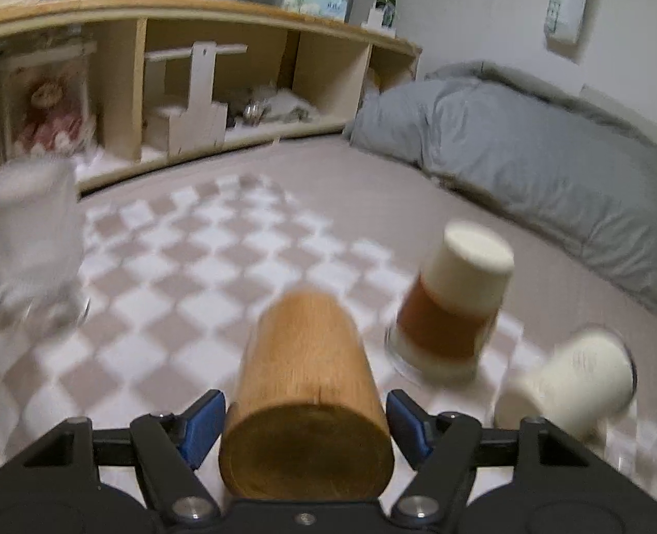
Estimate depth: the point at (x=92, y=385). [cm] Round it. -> The camera is 21 centimetres from the point at (x=92, y=385).
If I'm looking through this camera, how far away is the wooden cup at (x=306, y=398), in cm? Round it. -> That's 10 centimetres.
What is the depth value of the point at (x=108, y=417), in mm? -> Roughly 198 millimetres.
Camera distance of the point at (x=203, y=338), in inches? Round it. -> The camera is 11 inches from the point at (x=203, y=338).
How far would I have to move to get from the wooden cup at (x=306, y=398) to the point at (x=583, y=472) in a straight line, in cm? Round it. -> I'd say 7 centimetres.
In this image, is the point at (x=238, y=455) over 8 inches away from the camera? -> no
